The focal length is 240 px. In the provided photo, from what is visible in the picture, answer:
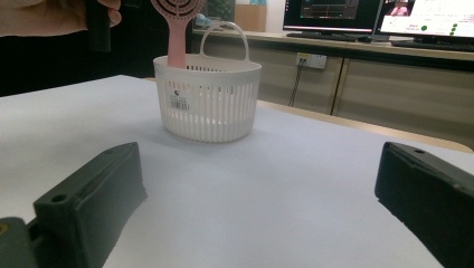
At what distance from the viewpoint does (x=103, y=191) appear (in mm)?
66

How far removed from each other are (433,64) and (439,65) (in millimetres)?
28

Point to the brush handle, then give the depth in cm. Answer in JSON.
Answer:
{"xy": [179, 39], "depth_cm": 32.9}

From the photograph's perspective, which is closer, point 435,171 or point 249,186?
point 435,171

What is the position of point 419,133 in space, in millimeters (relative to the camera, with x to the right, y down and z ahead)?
(1022, 0, 1345)

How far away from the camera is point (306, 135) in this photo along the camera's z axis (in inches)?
14.87

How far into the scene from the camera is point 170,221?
210 millimetres

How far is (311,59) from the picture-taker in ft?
4.683

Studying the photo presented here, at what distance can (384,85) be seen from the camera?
4.382 ft

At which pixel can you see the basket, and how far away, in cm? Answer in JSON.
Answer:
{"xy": [207, 105], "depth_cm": 31.2}

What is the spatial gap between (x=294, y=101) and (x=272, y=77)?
0.716 feet

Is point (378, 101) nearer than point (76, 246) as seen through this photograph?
No

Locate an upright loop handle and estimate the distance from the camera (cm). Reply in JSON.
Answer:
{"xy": [225, 36], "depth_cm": 159.6}

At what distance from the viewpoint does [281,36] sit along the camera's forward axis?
1.549 meters

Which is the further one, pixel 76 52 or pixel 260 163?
pixel 76 52

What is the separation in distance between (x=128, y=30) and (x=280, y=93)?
0.959 metres

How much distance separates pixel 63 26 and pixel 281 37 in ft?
4.578

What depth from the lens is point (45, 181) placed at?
0.825 ft

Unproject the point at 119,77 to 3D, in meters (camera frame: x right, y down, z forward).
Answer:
(-0.321, -0.153, 0.662)

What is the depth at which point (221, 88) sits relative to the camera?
0.997 feet
